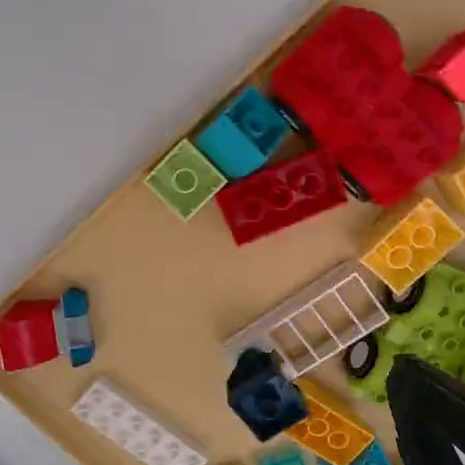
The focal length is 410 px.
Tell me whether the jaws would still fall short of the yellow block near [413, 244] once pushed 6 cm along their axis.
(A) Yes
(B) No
A

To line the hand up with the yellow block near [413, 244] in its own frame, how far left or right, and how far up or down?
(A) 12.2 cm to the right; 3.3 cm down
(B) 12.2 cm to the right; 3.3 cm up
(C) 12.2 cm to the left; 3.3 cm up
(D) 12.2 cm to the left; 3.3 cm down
A

